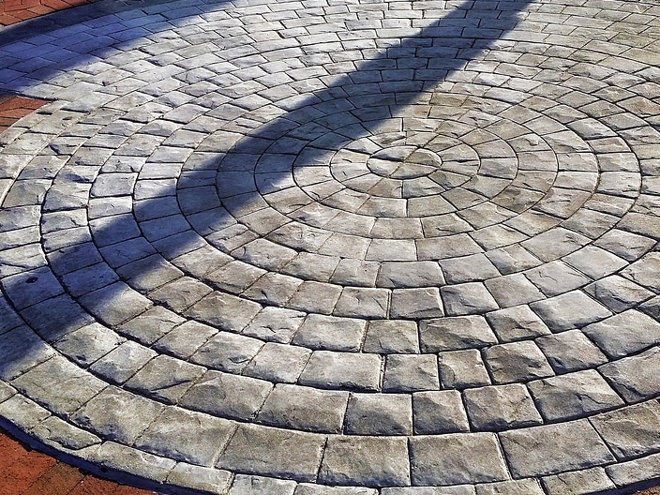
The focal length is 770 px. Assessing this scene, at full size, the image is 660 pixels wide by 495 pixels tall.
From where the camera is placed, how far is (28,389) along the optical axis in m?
3.48

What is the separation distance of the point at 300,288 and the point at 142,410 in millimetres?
1004

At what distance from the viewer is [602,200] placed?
172 inches

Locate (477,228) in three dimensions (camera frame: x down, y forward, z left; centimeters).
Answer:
(-11, 424, -82)

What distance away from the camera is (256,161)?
5080mm

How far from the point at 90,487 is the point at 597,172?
3.32 metres

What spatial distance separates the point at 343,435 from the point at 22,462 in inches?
50.0

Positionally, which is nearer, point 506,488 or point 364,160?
point 506,488

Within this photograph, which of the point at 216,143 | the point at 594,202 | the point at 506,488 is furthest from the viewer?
the point at 216,143

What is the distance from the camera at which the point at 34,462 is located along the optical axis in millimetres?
3131

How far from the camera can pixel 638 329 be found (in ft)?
11.3

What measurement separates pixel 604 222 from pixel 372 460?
80.4 inches

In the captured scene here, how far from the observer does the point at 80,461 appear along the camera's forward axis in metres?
3.11

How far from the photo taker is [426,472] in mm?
2918

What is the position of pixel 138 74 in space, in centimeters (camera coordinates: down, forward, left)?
(-146, 655, 162)

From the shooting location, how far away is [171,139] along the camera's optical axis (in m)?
5.45

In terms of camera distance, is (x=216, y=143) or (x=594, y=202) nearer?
(x=594, y=202)

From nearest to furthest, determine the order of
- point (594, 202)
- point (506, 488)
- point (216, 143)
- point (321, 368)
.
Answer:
point (506, 488)
point (321, 368)
point (594, 202)
point (216, 143)

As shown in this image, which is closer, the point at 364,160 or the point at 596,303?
the point at 596,303

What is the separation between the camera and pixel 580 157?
4.78 meters

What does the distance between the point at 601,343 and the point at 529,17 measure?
178 inches

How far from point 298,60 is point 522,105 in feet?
6.76

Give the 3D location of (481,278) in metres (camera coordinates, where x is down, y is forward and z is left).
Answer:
(0.16, 3.87, -0.77)
